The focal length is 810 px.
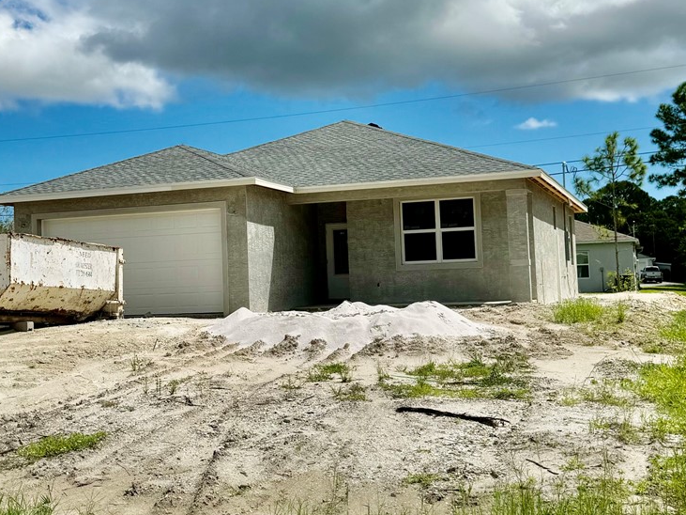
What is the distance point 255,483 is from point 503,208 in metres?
13.5

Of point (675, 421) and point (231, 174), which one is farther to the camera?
point (231, 174)

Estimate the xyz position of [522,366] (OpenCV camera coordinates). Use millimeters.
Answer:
(2142, 1303, 9957)

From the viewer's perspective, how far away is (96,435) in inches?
262

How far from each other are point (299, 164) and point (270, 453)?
1504 centimetres

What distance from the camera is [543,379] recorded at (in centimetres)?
887

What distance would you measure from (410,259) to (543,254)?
354 cm

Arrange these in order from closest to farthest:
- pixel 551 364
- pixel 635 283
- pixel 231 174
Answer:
pixel 551 364
pixel 231 174
pixel 635 283

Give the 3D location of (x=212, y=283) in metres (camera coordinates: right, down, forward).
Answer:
(-2.78, 0.55, 17.19)

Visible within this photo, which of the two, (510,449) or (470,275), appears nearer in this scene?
(510,449)

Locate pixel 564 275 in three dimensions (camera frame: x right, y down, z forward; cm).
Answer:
(626, 52, 2368)

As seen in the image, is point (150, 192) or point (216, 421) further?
point (150, 192)

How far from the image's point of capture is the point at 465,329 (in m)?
12.7

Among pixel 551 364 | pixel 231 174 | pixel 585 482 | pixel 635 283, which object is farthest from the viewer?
pixel 635 283

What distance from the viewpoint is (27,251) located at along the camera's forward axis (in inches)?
504

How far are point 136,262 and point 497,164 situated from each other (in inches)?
323

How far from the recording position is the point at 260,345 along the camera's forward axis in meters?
11.9

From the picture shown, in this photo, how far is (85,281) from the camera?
564 inches

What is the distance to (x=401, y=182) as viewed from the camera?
1783 cm

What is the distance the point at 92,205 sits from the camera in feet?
58.7

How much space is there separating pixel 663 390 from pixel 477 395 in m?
1.71

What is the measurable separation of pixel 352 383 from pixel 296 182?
10.7 m

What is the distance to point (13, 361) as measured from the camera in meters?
10.5
